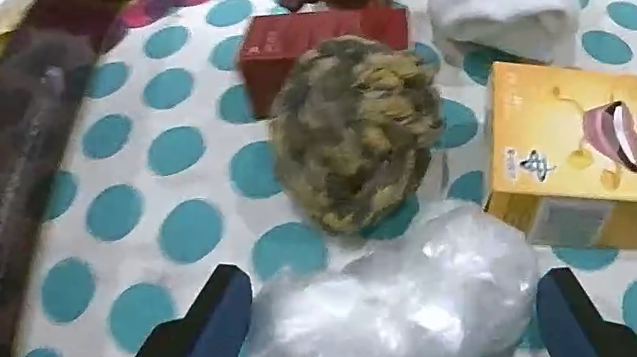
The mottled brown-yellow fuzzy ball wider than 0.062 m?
No
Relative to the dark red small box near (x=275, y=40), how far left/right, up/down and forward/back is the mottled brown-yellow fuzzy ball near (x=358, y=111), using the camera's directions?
Right 0.033 m, down 0.028 m and back 0.046 m
